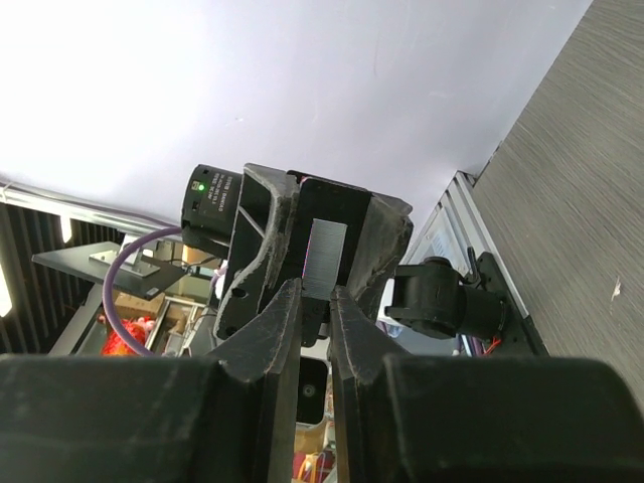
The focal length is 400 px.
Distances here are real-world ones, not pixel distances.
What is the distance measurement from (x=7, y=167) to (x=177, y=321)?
4006mm

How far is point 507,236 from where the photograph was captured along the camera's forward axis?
539mm

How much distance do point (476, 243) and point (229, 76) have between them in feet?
1.544

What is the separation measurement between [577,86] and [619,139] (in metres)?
0.116

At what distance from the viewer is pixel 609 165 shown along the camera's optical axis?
0.404 m

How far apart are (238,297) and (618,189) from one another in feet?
1.283

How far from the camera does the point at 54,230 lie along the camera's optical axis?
3731mm

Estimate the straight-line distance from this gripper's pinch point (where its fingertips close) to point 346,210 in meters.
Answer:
0.081

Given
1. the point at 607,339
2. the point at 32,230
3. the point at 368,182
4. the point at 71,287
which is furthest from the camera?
the point at 71,287

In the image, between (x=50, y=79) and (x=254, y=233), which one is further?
(x=50, y=79)

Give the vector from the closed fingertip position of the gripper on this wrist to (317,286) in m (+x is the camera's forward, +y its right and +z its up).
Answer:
(0.003, 0.000, 0.001)

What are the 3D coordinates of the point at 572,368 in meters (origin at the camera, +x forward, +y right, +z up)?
(0.033, 0.021, -0.011)

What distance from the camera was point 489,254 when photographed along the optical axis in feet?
1.835

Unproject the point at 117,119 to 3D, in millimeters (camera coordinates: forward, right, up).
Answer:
(682, -360, 213)

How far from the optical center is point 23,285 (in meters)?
3.422

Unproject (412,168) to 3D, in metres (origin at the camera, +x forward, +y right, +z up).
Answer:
(0.731, 0.164, 0.135)

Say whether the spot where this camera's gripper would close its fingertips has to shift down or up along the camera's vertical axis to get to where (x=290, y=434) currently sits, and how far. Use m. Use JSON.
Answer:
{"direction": "down", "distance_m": 0.026}

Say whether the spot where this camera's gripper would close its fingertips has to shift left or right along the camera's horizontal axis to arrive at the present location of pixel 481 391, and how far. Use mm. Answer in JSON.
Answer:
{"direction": "right", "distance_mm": 16}

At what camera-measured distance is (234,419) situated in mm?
49

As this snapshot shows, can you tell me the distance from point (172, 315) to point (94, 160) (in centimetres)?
411.0

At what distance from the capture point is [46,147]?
0.723m

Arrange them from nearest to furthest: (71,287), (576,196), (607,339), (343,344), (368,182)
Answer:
(343,344) < (607,339) < (576,196) < (368,182) < (71,287)

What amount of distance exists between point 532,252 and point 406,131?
12.09 inches

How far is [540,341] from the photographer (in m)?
0.437

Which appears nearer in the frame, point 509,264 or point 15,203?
point 509,264

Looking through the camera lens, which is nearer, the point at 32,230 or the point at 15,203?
the point at 15,203

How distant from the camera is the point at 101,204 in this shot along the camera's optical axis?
80.7 centimetres
